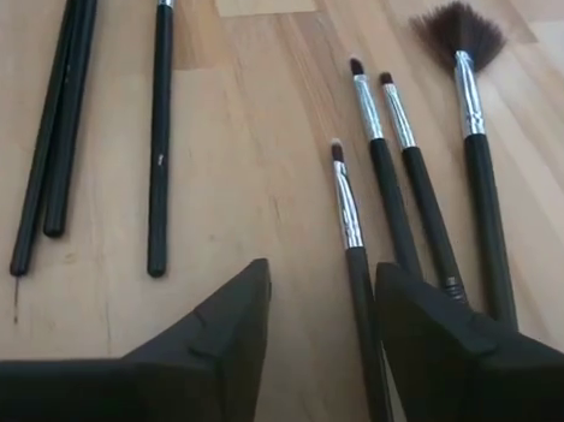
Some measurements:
In the camera's view, which way, right or left, should the brush handle at (x=492, y=248) be pushed to move it away from the gripper?
=> right
Which direction in the camera image, left or right, would you advise sending the gripper so it ends up nearer the thin makeup brush at (x=463, y=37)?
=> right
For 'the gripper does not have the thin makeup brush at (x=463, y=37) on its ___ side' to be inaccurate in the camera view, which word goes in the blank, left or right?
=> right
